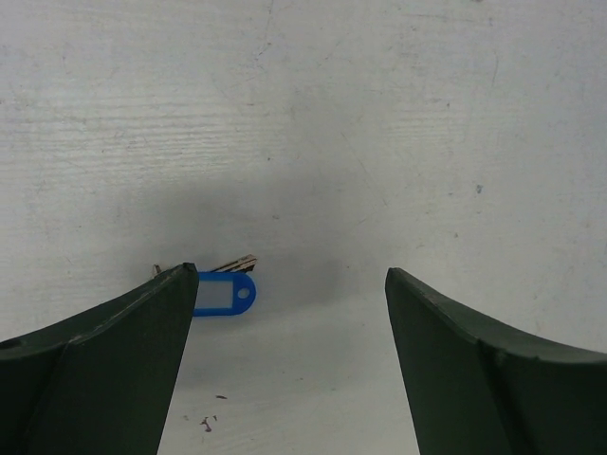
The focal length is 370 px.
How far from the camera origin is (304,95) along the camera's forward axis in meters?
0.183

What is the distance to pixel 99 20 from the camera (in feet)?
0.509

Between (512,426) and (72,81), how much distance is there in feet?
0.618

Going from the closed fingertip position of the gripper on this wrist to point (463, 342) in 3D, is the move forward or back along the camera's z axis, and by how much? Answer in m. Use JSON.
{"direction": "back", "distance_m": 0.070}

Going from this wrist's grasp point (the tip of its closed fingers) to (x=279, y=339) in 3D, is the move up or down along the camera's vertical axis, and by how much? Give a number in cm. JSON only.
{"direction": "down", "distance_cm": 4.0}

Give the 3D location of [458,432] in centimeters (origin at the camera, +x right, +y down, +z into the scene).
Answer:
(3.5, 4.5, 8.2)

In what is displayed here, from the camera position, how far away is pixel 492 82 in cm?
21.2

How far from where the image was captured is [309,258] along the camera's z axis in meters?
0.195

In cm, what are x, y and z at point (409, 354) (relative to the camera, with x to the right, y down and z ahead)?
(3.5, 4.0, 12.0)

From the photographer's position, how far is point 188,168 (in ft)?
0.567

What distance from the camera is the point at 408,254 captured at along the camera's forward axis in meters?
0.211

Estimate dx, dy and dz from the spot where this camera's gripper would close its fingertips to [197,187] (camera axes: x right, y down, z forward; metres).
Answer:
(-0.044, -0.038, 0.026)

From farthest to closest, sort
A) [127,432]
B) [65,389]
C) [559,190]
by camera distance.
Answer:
[559,190] → [127,432] → [65,389]

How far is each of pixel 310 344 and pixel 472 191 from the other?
12.8 cm

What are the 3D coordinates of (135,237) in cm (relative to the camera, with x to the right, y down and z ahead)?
(-7.6, 0.3, 17.0)

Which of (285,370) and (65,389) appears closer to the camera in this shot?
(65,389)

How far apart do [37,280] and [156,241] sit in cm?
5.3

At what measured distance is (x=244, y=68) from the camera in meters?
0.174

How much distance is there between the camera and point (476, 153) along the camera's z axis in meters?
0.215

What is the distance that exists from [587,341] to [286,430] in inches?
8.67

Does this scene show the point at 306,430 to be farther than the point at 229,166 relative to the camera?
Yes

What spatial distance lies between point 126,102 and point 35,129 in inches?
1.50

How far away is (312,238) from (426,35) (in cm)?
12.4

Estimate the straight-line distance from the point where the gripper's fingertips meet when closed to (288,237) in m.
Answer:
0.044

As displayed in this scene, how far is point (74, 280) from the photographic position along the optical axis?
0.166 meters

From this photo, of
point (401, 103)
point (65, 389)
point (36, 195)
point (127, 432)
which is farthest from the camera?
point (401, 103)

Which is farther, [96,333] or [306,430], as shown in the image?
[306,430]
